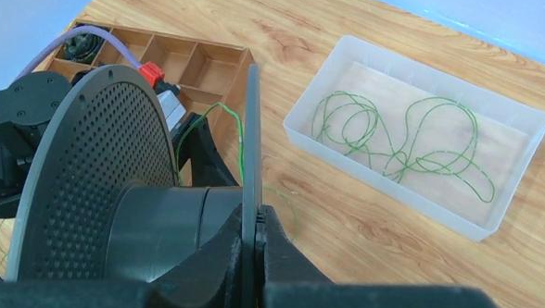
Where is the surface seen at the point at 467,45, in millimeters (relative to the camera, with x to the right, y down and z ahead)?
(295, -164, 603)

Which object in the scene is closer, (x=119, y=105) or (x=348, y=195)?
(x=119, y=105)

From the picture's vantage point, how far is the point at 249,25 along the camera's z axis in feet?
2.296

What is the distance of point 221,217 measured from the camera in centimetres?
16.7

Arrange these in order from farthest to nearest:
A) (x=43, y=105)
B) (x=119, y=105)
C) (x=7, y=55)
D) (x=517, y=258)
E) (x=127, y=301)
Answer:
(x=7, y=55) > (x=517, y=258) > (x=43, y=105) > (x=119, y=105) > (x=127, y=301)

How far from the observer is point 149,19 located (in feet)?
2.468

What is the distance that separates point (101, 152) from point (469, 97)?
514mm

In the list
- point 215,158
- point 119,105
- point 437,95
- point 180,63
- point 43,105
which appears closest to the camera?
point 119,105

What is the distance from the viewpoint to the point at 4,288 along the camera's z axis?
34mm

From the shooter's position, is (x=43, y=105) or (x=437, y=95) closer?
(x=43, y=105)

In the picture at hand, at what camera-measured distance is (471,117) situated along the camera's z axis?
548 millimetres

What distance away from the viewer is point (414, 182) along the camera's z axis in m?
0.531

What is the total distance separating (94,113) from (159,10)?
0.674m

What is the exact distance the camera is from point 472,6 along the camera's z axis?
0.577 meters

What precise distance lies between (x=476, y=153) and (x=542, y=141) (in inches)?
3.38

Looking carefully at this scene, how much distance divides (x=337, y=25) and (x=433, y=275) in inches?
16.29

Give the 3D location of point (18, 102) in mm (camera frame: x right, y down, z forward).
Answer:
(-210, -43, 327)

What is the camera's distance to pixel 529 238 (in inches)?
18.95

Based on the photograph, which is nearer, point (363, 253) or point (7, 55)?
point (363, 253)

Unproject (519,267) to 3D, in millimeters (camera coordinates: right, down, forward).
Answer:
(296, 137, 471)

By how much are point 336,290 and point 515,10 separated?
24.93 inches

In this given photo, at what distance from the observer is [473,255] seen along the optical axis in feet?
1.594
